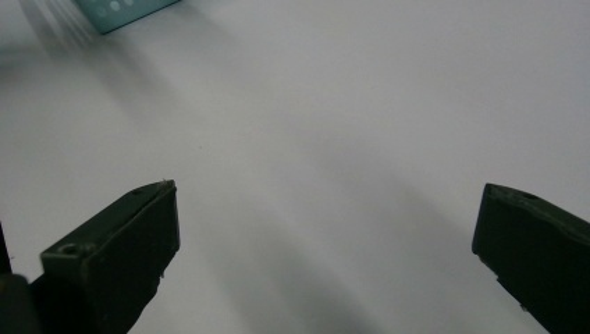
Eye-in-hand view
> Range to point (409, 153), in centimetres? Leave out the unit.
19.8
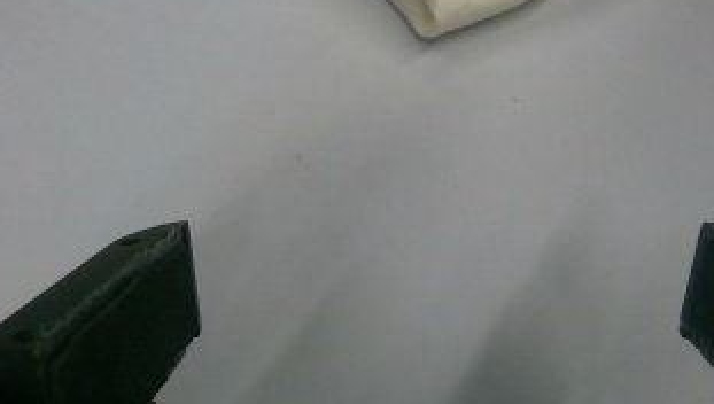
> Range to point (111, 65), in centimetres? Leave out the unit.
17.0
